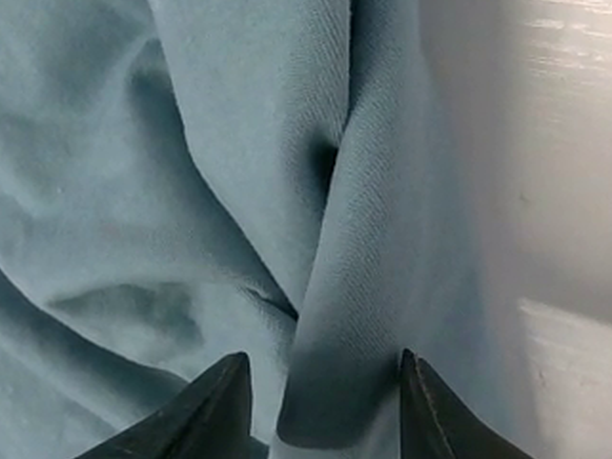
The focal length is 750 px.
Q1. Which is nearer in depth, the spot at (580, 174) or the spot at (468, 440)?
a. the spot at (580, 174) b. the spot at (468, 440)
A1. b

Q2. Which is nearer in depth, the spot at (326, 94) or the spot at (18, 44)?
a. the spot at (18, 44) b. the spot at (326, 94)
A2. b

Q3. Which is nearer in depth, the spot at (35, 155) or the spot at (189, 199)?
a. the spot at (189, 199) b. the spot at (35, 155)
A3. a

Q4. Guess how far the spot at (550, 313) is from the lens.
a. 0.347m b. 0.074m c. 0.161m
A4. c

